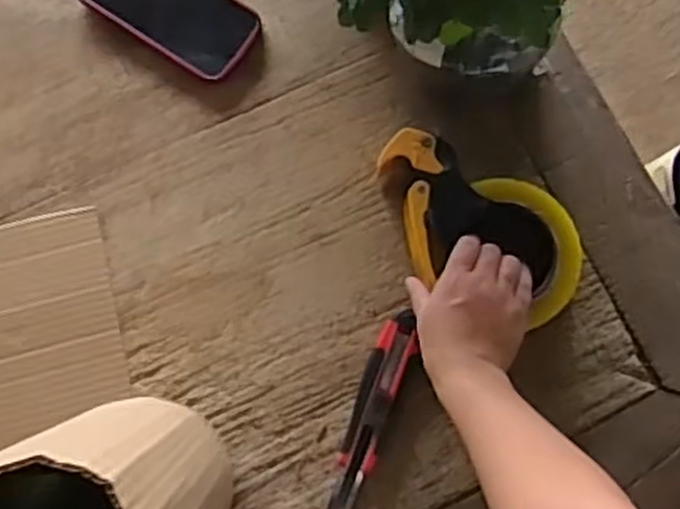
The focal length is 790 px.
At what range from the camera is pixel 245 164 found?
688 millimetres

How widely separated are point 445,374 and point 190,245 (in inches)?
9.88

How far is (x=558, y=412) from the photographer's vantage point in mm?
641

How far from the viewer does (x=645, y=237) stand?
25.78 inches

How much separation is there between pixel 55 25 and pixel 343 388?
1.338 feet

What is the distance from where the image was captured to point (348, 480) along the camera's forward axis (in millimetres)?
634

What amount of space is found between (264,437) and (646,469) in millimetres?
304

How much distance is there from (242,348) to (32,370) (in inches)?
6.55

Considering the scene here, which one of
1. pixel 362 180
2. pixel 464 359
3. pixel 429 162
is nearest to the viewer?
pixel 464 359

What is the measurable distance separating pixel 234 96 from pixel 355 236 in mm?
165

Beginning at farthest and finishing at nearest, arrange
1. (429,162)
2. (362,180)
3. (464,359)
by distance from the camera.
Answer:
(362,180)
(429,162)
(464,359)

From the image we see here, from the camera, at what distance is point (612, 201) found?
0.669 meters

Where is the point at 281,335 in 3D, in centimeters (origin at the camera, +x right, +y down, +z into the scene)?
(-4.8, 6.6, 66.7)

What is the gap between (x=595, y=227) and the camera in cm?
66.9

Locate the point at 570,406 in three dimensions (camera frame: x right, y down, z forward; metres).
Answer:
(0.186, 0.122, 0.640)

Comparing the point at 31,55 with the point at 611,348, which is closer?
the point at 611,348

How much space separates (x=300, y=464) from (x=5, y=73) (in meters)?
0.422

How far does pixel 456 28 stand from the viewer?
1.812ft

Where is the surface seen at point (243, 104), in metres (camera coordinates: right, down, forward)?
(-0.084, -0.132, 0.698)

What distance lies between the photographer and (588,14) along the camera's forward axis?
4.334 feet

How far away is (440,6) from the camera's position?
0.494 metres

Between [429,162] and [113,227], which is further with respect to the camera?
[113,227]
